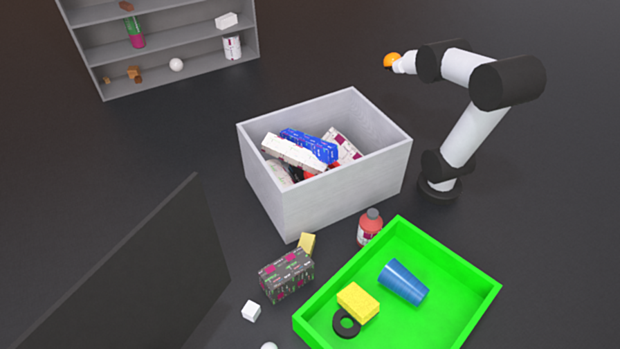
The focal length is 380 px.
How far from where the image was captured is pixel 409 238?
1035mm

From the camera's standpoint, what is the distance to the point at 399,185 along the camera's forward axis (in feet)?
3.813

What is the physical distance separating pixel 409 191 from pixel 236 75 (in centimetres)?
94.1

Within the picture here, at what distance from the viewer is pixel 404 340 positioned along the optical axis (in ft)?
2.869

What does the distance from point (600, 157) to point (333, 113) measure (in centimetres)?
93.9

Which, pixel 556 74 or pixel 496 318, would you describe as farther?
pixel 556 74

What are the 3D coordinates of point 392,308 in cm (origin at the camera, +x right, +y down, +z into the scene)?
(20.3, 32.9, 92.7)

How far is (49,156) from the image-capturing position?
4.308 ft

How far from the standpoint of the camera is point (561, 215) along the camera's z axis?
1130 millimetres

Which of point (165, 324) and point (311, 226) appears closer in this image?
point (165, 324)

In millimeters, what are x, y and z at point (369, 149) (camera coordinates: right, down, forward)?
(195, -83, 1245)

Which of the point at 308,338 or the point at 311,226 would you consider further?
the point at 311,226

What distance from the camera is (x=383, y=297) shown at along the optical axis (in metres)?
0.947

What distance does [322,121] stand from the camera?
4.057 feet

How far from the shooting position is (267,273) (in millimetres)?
915

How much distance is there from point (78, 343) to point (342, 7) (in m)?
2.113

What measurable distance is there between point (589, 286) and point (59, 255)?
1409mm

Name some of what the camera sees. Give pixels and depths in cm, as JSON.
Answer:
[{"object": "sponge", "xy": [358, 303], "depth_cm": 87.2}, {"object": "box", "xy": [313, 145], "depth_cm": 104.0}, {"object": "bottle", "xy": [369, 227], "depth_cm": 98.4}]
